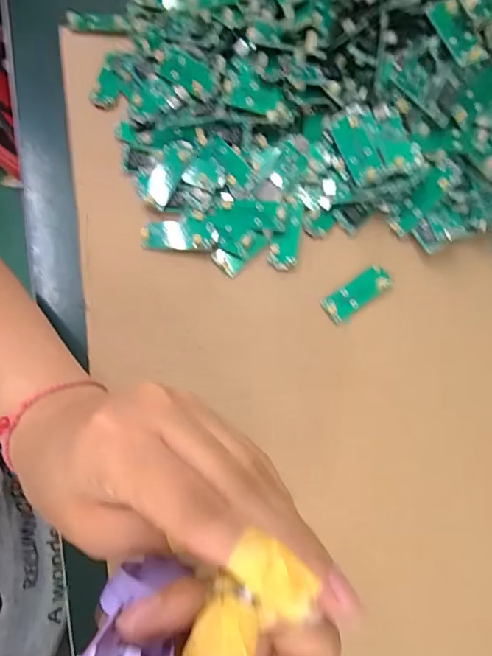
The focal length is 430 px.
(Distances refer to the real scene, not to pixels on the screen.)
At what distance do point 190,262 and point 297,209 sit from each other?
81 mm

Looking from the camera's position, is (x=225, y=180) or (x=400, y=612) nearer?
(x=400, y=612)

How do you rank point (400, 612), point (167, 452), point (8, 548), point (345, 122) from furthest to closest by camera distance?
point (345, 122), point (8, 548), point (400, 612), point (167, 452)

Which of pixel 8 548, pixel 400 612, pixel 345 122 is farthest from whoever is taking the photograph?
pixel 345 122

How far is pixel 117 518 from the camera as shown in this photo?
14.2 centimetres

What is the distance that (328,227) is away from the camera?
30.9 centimetres

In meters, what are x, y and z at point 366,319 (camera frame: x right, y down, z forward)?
(0.080, -0.003, 0.286)

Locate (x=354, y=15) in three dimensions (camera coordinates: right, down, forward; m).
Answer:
(0.069, -0.190, 0.294)

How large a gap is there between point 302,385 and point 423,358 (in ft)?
0.269

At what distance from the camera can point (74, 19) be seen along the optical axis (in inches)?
14.27

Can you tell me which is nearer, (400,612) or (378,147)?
(400,612)

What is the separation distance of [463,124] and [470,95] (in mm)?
20

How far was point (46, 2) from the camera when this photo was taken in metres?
0.393

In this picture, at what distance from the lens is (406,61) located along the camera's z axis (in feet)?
0.965

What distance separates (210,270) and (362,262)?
10.3 cm

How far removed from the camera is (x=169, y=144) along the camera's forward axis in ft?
1.049

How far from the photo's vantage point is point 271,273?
0.299 meters

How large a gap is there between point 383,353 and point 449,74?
179mm

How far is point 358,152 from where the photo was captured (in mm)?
293

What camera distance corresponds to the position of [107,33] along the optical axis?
0.359m

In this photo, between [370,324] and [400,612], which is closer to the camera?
[400,612]

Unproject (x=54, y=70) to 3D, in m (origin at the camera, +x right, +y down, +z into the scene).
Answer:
(-0.170, -0.224, 0.427)

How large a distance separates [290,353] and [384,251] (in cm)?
9.5
